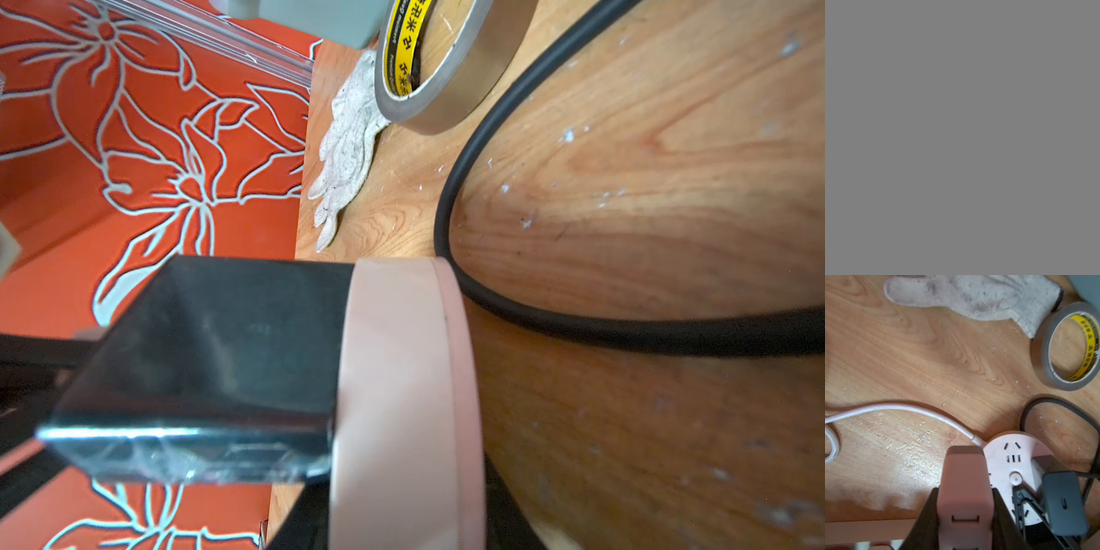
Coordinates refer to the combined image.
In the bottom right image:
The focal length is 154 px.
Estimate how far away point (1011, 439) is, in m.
0.193
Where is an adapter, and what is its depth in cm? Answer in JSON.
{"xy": [1065, 503], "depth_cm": 13.1}
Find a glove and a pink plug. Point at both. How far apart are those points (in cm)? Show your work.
Glove: at (974, 296), depth ~ 17.5 cm
Pink plug: at (964, 489), depth ~ 7.1 cm
Offset across the image ~ 15.5 cm
Depth offset = 17.5 - 7.1 = 10.4 cm
Total distance = sqrt(offset across the image**2 + depth offset**2) = sqrt(15.5**2 + 10.4**2) = 18.7 cm
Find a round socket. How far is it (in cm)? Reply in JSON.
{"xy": [1014, 456], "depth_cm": 19.1}
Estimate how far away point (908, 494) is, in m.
0.214
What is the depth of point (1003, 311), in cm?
18.2
